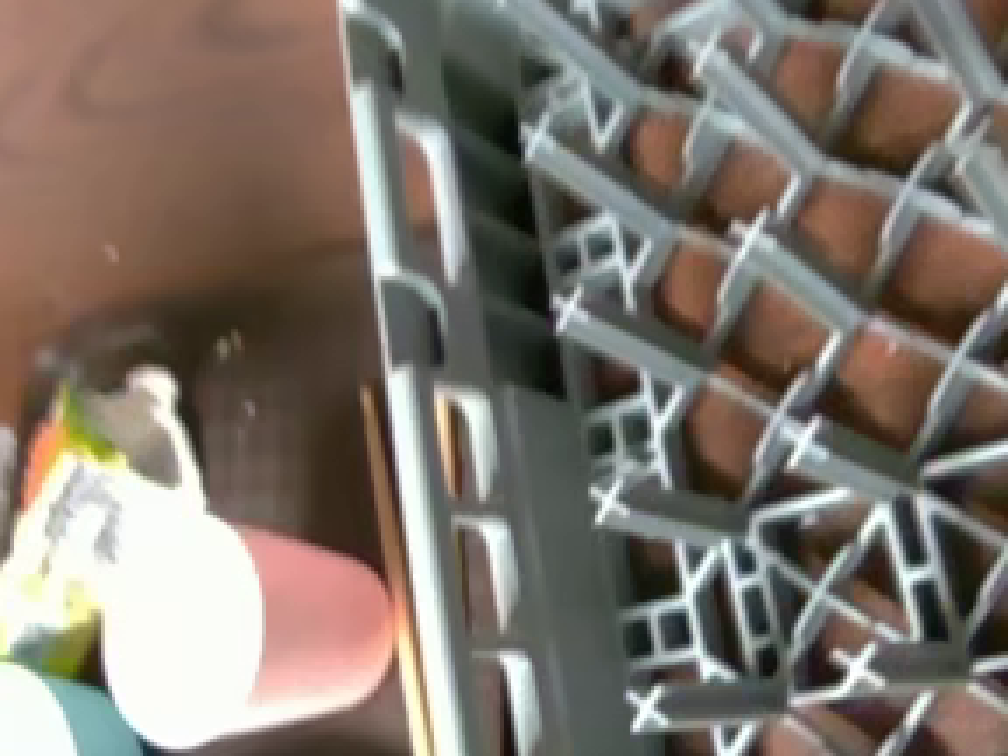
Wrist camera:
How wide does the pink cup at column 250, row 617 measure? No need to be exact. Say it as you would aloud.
six centimetres
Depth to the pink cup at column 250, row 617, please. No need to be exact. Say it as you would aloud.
thirty-six centimetres
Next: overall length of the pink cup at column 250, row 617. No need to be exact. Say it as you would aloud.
ten centimetres
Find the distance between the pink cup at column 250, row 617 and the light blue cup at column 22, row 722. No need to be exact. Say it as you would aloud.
twenty centimetres
